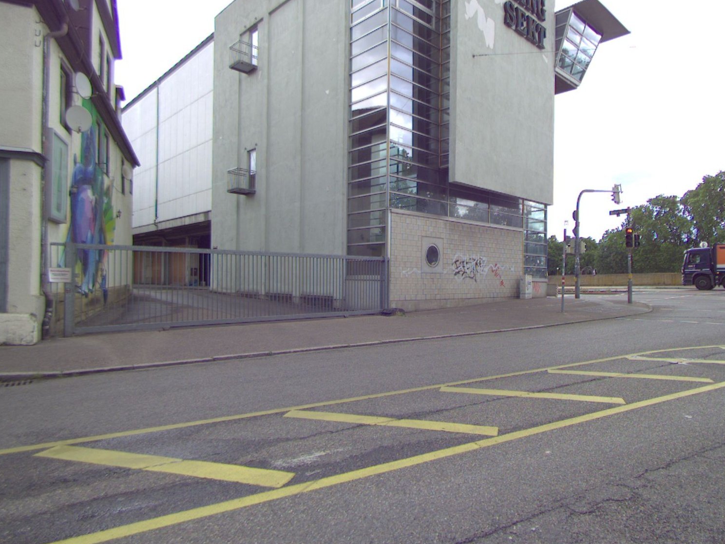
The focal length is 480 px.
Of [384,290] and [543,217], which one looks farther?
[543,217]

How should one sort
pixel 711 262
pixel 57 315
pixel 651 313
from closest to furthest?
1. pixel 57 315
2. pixel 651 313
3. pixel 711 262

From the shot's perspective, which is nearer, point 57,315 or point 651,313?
point 57,315

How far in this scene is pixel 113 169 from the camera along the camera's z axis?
20.1m

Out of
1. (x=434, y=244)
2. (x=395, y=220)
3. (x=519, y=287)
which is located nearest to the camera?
(x=395, y=220)

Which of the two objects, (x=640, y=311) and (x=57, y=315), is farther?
(x=640, y=311)

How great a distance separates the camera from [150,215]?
40157 mm

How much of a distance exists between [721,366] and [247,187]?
70.3ft

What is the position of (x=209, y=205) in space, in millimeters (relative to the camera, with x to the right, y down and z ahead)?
(-8741, -3636, 28111)

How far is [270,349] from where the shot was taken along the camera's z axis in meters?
9.67

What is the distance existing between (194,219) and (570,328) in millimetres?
28400

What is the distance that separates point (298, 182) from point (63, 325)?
12293 mm

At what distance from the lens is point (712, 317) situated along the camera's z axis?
1335cm

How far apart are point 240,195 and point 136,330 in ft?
50.0

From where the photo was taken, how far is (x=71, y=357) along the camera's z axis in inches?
336

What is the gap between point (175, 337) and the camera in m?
10.6

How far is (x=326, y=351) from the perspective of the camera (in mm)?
9198

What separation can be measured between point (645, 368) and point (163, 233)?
143 ft

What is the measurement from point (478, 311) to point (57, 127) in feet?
42.8

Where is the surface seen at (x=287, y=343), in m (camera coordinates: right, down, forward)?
(-1.56, 1.45, 10.20)

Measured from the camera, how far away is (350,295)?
18.9 metres

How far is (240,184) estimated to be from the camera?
2414 centimetres

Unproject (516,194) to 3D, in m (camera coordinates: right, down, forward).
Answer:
(7.17, -3.45, 21.97)
